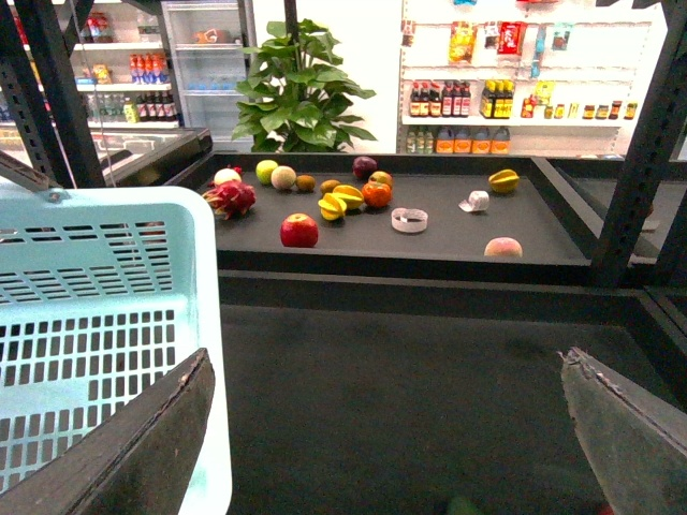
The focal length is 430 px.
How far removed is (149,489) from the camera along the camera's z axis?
0.248 ft

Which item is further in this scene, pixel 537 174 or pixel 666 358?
pixel 537 174

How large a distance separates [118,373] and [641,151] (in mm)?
799

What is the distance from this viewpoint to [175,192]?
36.6 cm

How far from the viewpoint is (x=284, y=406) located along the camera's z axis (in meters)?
0.656

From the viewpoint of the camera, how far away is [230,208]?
1.221 metres

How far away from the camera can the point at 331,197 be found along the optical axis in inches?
48.20

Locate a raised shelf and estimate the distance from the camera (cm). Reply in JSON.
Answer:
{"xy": [429, 241], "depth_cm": 109.0}

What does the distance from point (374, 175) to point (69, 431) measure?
3.542ft

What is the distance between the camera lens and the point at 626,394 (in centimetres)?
8.1

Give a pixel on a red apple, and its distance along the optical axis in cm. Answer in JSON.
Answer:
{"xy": [298, 231], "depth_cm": 104.3}

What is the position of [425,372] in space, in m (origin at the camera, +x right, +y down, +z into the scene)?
(0.136, 0.183, 0.710)

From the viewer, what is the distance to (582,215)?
3.489 feet

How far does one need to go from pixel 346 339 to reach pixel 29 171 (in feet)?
1.831

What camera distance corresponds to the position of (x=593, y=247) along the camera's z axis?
3.200 ft

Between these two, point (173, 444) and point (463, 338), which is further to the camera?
point (463, 338)

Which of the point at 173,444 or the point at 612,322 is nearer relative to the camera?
the point at 173,444

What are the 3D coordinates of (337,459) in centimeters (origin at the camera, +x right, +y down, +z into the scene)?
(-0.9, 26.9, 58.1)

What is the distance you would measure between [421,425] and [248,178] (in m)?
1.126
